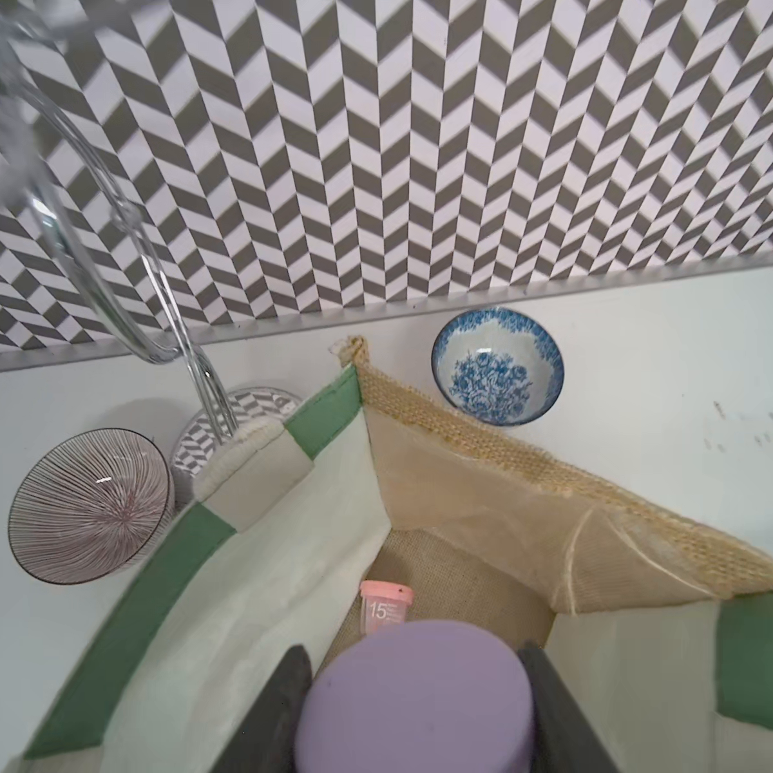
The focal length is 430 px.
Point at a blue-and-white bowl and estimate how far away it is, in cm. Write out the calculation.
Location: (496, 361)
Edges: (438, 335), (558, 395)
Size in the image = √((558 − 438)² + (395 − 335)²) = 134 px
True size ≈ 13.2 cm
Distance = focal length × true size ÷ size in the image = 430 × 13.2 ÷ 134 = 42.4 cm
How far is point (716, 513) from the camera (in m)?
0.393
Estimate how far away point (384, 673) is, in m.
0.077
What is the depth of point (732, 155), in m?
0.417
